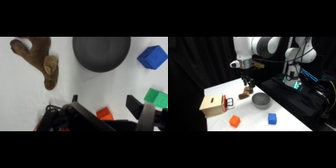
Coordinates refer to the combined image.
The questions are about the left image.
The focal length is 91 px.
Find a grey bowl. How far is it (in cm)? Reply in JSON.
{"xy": [101, 52], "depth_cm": 33.2}
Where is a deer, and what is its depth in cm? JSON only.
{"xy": [41, 57], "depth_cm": 29.4}
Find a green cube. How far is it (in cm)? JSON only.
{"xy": [157, 98], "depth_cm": 33.3}
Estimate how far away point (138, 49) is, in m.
0.34
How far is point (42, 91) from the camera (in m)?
0.37
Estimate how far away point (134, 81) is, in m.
0.37
